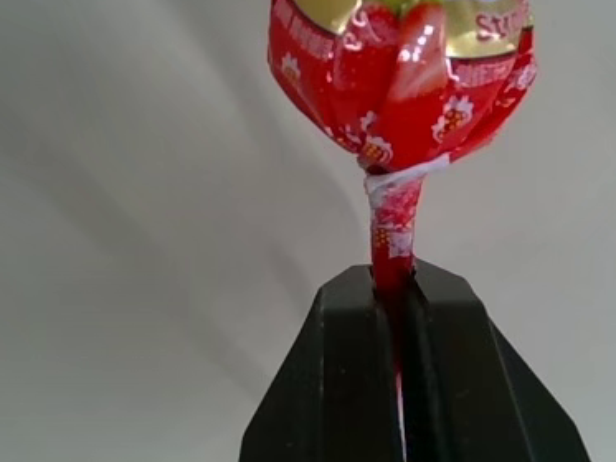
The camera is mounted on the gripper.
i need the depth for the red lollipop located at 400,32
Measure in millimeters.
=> It's about 75 mm away.
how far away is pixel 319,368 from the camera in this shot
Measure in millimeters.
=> Depth: 70 mm.
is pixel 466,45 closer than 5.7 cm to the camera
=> no
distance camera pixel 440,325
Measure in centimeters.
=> 7.4 cm, roughly.
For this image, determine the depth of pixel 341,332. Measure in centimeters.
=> 7.5 cm or so.
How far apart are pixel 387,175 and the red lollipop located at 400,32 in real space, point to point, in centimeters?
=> ~1.8 cm
